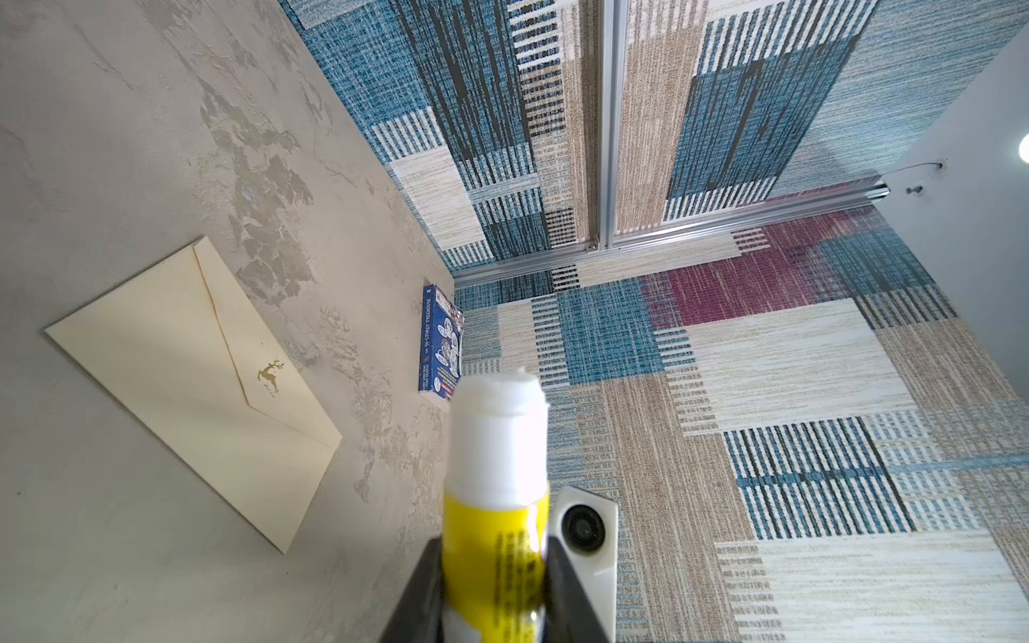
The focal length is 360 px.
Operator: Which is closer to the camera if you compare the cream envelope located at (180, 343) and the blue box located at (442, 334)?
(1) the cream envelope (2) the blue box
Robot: (1)
